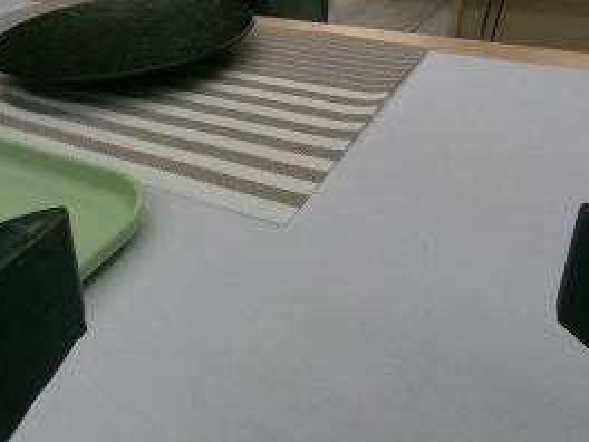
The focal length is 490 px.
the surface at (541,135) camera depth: 27.7 centimeters
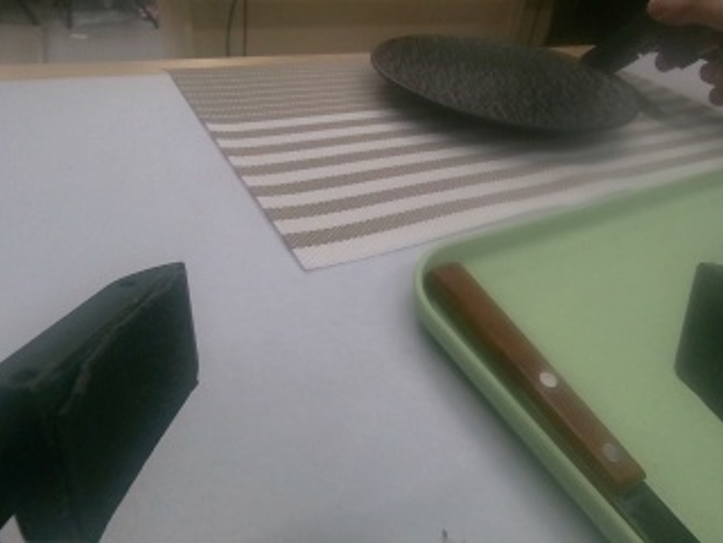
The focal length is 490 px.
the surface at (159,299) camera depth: 7.8 centimeters
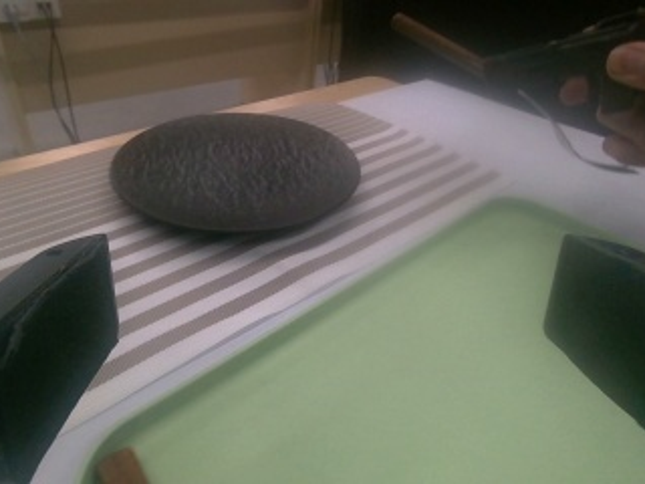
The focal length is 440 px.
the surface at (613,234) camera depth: 37.1 centimeters
